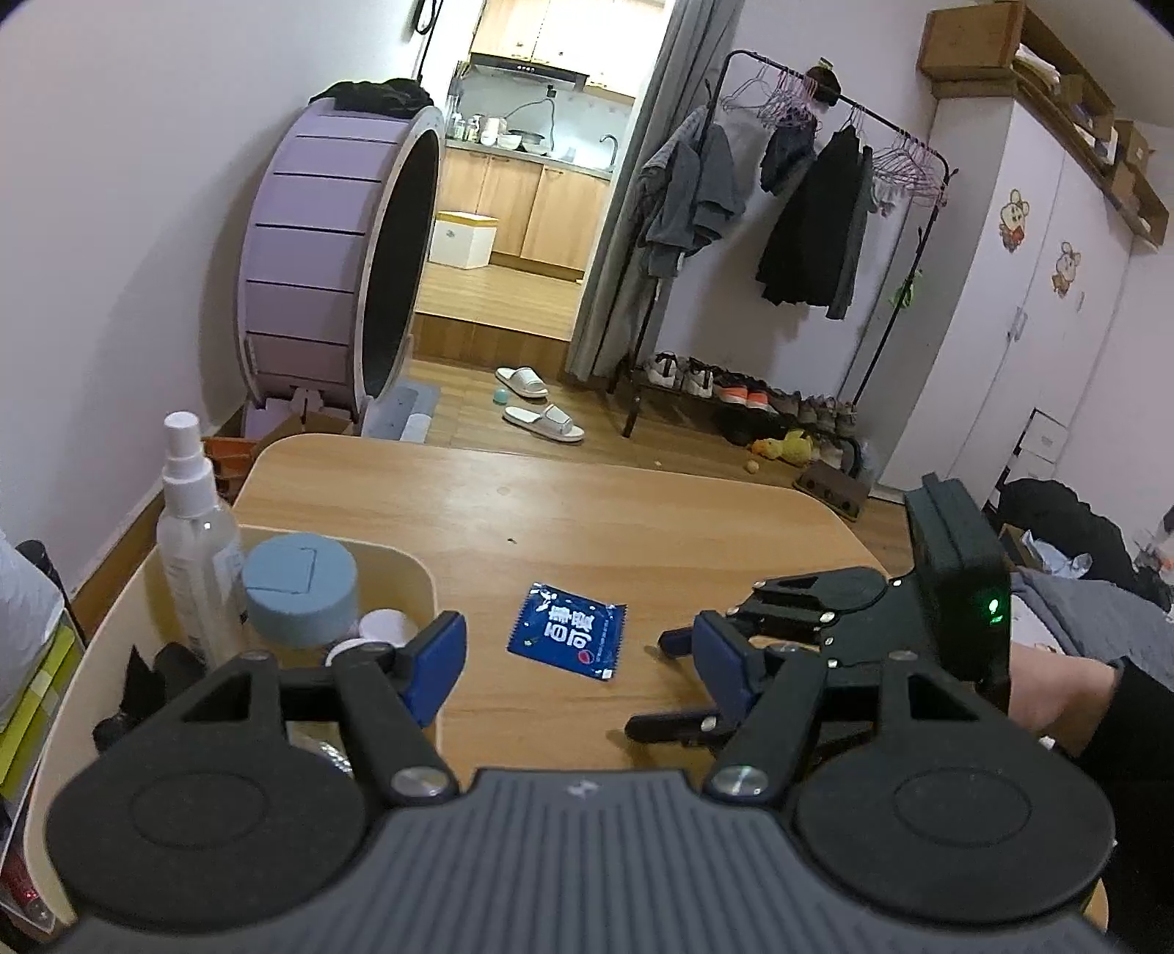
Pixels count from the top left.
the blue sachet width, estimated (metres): 0.064
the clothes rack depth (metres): 1.587
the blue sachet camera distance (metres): 0.313
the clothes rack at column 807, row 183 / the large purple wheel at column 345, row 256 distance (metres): 1.569
